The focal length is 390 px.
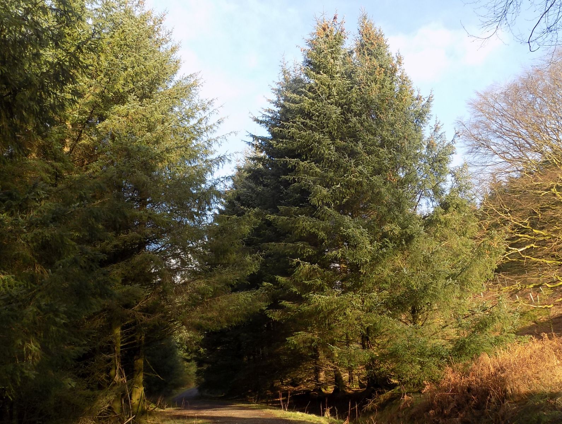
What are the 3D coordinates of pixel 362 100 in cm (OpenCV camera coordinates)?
(284, -391, 1345)

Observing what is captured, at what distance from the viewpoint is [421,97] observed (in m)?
13.6

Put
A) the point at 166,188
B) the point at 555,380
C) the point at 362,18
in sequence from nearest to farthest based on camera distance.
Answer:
the point at 555,380 → the point at 166,188 → the point at 362,18

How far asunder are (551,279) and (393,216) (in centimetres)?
725

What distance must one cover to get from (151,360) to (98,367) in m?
11.4

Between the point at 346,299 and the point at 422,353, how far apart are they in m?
2.28

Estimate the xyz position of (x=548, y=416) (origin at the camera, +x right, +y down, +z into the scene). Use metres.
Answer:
(3.68, 2.82, 5.30)

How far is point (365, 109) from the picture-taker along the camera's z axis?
1345 centimetres

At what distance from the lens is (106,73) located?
1005 cm

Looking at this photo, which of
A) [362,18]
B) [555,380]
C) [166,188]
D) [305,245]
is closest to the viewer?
[555,380]

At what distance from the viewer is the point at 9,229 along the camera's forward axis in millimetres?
4922

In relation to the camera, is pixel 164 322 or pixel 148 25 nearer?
pixel 164 322

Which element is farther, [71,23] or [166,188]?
[166,188]

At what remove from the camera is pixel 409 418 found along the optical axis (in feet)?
26.5

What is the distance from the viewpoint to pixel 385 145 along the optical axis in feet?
41.8

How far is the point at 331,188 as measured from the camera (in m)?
12.7

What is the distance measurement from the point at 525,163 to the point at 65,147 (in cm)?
1527

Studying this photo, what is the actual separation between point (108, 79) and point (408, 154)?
29.3ft

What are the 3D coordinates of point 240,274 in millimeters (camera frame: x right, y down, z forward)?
(-1157, 1800, 11109)

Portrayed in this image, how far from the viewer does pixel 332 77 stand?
47.7ft

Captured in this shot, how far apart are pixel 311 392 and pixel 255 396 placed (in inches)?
122

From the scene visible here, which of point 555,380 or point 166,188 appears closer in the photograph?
point 555,380

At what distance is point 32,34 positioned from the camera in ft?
17.1
